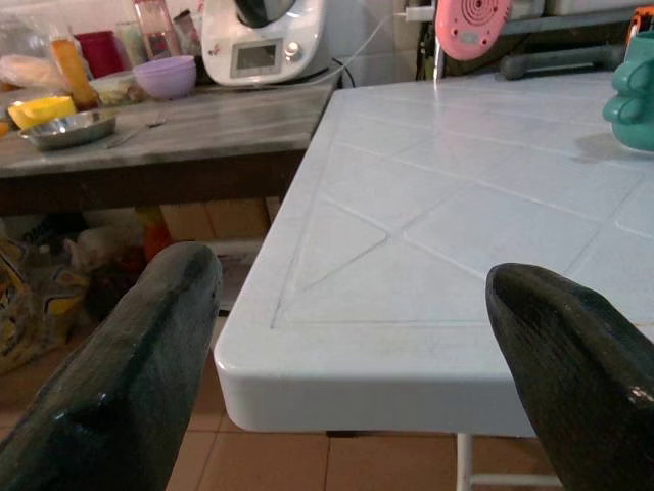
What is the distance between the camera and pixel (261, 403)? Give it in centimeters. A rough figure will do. 20cm
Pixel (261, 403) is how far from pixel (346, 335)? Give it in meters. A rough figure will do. 0.05m
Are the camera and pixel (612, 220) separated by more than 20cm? Yes
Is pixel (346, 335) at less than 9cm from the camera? No
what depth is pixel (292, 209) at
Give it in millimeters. 358mm
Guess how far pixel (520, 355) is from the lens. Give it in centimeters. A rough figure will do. 9cm
